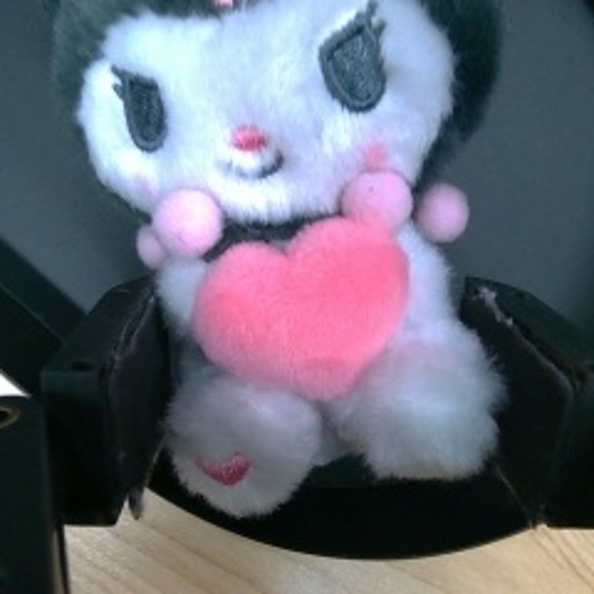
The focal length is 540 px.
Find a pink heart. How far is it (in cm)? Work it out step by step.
Pixel: (298, 303)
Endpoints: (209, 274), (397, 326)
Apparent size = √((397 − 209)² + (326 − 274)²) = 195 px
Actual size ≈ 2.5 cm
Distance = focal length × actual size / apparent size = 540 × 2.5 / 195 = 6.9 cm
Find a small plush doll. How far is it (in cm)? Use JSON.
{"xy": [275, 115], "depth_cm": 7.9}
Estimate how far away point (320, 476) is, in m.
0.127
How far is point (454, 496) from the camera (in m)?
0.117
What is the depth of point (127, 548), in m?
0.130
